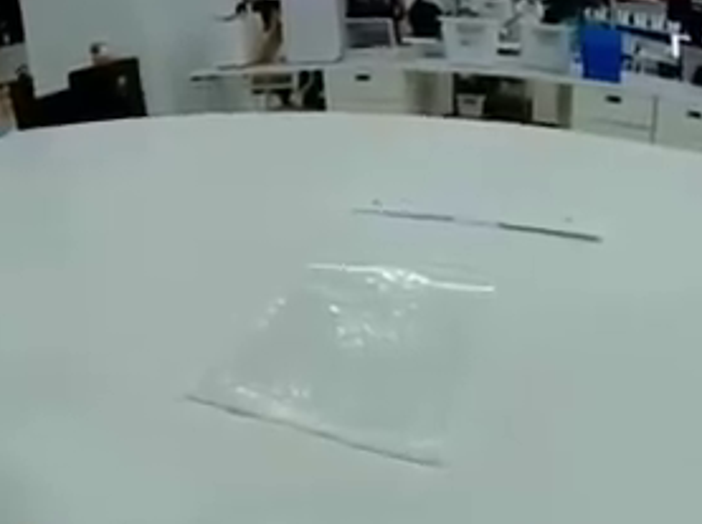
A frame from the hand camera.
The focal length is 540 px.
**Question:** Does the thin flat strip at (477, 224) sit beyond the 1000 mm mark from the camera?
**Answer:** No

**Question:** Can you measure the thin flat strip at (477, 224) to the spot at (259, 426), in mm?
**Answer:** 386 mm

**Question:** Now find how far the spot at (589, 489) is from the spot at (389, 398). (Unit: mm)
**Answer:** 141 mm

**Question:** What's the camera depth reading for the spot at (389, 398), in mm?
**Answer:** 338 mm

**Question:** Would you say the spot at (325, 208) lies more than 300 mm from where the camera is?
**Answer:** Yes

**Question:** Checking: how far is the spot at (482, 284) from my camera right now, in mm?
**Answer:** 474 mm

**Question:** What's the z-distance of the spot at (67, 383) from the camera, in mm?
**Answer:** 345 mm

